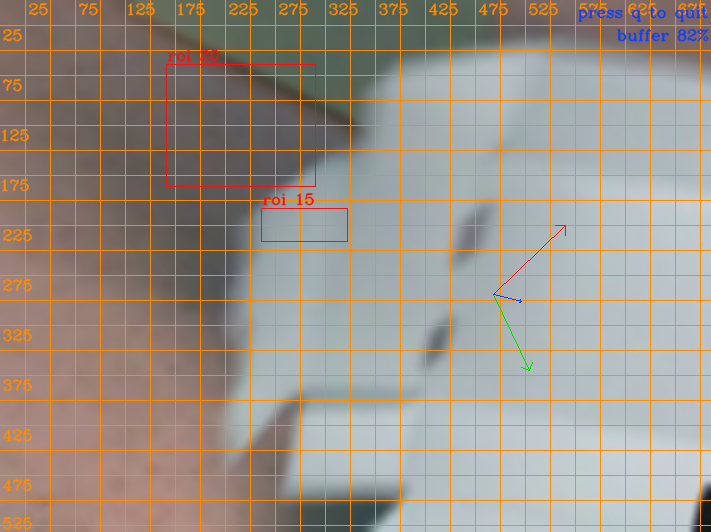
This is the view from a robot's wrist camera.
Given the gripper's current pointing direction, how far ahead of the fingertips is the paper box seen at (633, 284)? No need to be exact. ~6 in
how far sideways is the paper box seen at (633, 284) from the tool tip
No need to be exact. right by 4 in
